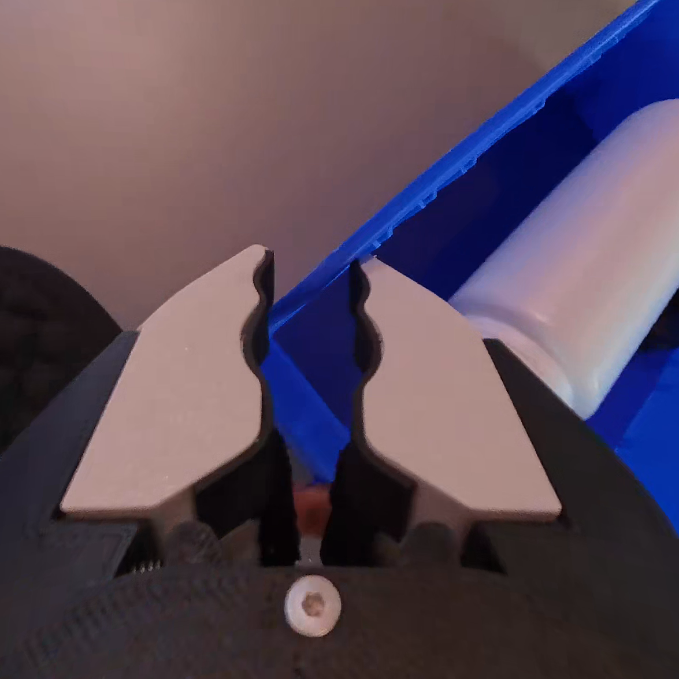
(1) I want to know how far the spot at (x=39, y=364) is from the camera. Round it.
Solution: Around 15cm.
(2) Find which of the spot at (x=339, y=307) and the spot at (x=404, y=390) lies farther from the camera.
Solution: The spot at (x=339, y=307).
(3) What's farther from the viewpoint: the spot at (x=249, y=489) or the spot at (x=140, y=107)?
Solution: The spot at (x=140, y=107).
(4) Estimate depth: the spot at (x=171, y=8). Round it.
Solution: Around 19cm.
(5) how far away is the spot at (x=262, y=186) from the camera in this shot
Round it.
Solution: Around 21cm.
